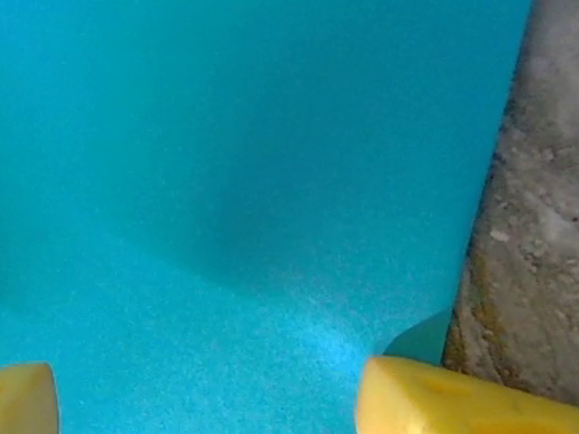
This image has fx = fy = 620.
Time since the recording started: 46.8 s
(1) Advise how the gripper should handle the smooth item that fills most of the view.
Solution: Approach it slowly and grip it gently by an edge to avoid scratching or bending it.
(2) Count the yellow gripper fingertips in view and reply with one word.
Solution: Two
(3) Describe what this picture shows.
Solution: A smooth blue surface fills most of the view, with a rough grey-brown surface along the right and two yellow gripper fingertips at the bottom.
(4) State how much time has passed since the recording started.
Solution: 46.8 s have passed since the recording started.
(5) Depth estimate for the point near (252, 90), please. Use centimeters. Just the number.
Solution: 9.0
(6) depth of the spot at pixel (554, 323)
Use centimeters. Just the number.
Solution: 8.3
